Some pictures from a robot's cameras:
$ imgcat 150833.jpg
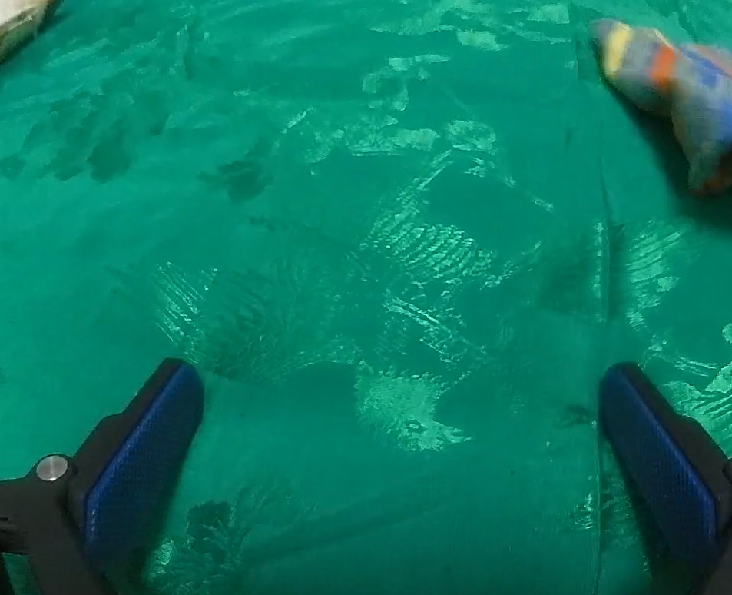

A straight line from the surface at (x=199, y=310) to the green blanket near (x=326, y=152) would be 6.8 cm long.
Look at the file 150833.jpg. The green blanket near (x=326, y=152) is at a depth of 14.9 cm.
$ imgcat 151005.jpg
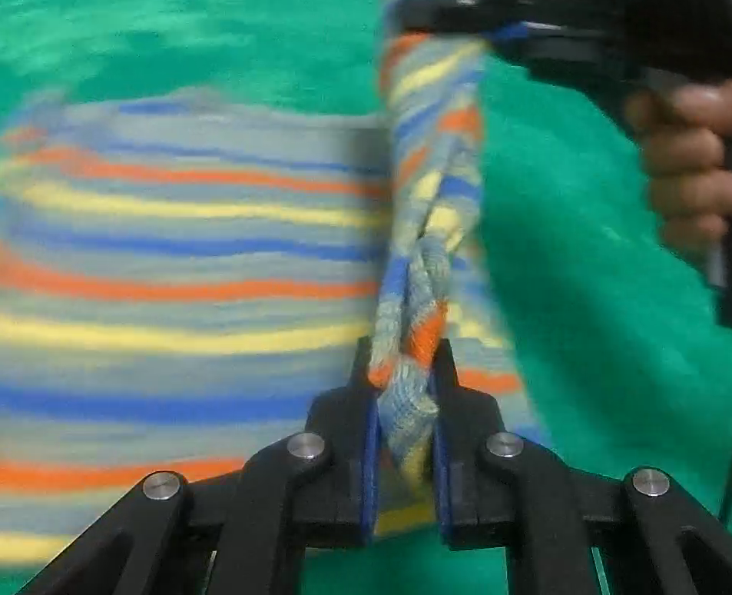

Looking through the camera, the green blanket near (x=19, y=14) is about 26.1 cm away.
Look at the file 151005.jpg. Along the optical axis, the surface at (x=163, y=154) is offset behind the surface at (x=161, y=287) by 4.9 cm.
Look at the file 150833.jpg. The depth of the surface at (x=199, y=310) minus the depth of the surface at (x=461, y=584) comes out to 3.9 cm.
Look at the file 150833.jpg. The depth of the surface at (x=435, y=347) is 10.7 cm.
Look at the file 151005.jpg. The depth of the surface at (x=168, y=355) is 15.9 cm.
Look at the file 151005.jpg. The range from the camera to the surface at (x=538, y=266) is 28.3 cm.
